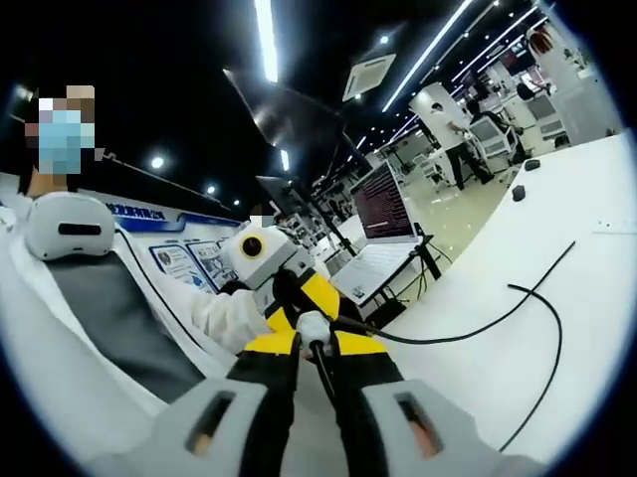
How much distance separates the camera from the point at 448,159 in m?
3.174

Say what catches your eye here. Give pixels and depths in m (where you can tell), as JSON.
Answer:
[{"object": "cable", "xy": [320, 371]}, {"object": "gland", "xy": [311, 326], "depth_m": 0.123}]

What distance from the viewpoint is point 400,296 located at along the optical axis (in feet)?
6.337

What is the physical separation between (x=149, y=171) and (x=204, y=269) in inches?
62.98

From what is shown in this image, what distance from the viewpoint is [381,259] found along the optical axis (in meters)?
0.629

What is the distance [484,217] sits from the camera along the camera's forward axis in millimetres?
1945

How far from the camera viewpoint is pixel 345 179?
437.2 centimetres

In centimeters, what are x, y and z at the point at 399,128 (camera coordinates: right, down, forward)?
(232.3, -316.6, 504.1)

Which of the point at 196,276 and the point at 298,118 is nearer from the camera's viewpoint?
the point at 298,118

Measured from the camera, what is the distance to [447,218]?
2.750 meters

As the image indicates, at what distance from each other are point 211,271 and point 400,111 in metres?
5.969

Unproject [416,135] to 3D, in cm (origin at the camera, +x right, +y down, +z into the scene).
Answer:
(271.5, -287.3, 480.2)

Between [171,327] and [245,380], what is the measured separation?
270 millimetres

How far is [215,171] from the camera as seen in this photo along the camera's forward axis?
326.3cm

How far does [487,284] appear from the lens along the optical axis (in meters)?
0.380

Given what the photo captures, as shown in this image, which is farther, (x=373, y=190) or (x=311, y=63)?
(x=311, y=63)

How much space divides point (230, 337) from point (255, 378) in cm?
32.6

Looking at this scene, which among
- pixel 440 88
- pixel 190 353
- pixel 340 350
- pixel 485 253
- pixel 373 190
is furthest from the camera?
pixel 440 88
